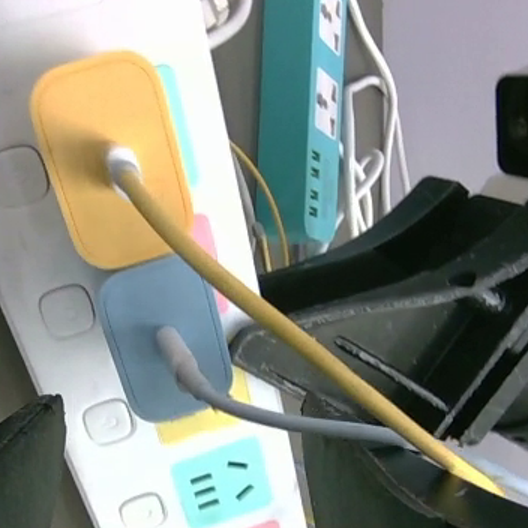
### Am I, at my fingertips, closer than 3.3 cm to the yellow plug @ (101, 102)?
no

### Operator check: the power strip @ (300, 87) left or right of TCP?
right

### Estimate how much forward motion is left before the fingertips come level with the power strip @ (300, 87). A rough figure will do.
9 in

